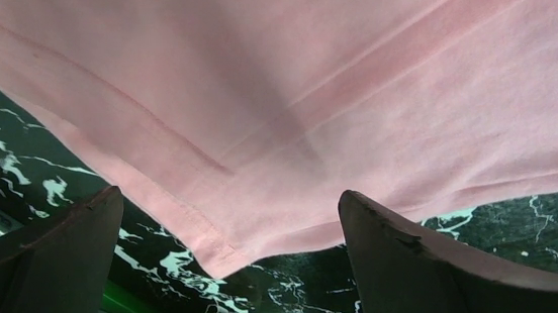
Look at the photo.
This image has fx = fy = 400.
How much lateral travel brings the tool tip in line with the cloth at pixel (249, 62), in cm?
right: 0.6
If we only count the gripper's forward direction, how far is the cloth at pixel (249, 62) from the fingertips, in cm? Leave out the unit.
2.2
